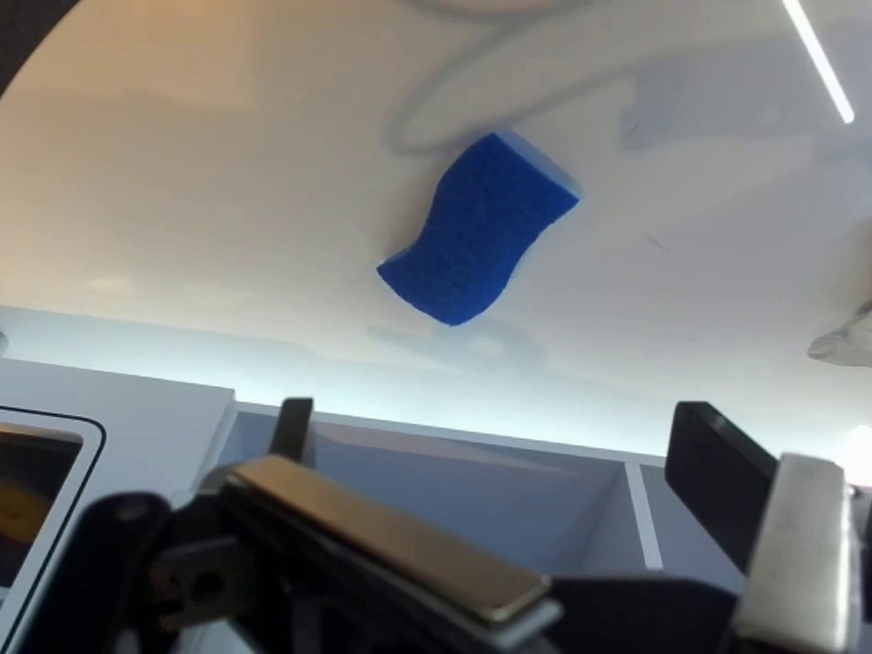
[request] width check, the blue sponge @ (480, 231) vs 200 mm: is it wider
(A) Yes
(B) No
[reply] (B)
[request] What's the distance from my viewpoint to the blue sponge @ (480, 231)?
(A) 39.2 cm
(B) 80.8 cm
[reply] (A)
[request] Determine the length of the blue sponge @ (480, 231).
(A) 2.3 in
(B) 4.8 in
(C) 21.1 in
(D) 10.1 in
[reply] (B)
